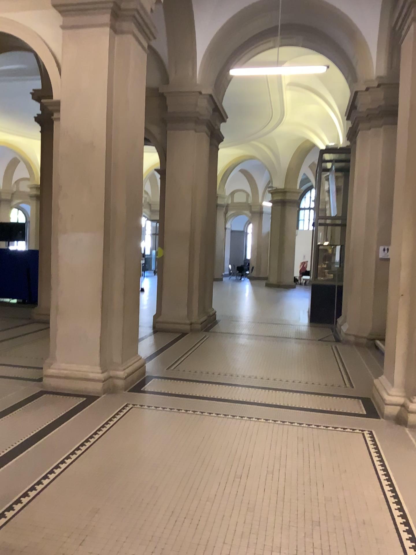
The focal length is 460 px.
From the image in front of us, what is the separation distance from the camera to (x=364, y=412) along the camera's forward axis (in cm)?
470

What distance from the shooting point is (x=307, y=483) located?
3.19 meters

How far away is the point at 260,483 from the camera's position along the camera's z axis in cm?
316

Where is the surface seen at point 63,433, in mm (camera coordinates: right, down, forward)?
(-1203, 1350, 3842)

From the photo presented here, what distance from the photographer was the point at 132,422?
4152 mm

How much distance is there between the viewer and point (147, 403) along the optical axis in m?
4.66

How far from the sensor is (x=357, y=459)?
11.8ft

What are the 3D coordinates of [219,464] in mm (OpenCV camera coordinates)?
(87, 1428, 3422)

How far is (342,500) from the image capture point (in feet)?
9.80

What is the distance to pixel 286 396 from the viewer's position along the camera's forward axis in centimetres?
494

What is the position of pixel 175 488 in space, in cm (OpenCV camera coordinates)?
(-21, 144, 306)

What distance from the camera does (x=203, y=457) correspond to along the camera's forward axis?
352cm

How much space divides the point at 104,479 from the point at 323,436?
1.95m

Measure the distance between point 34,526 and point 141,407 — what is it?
1.99m
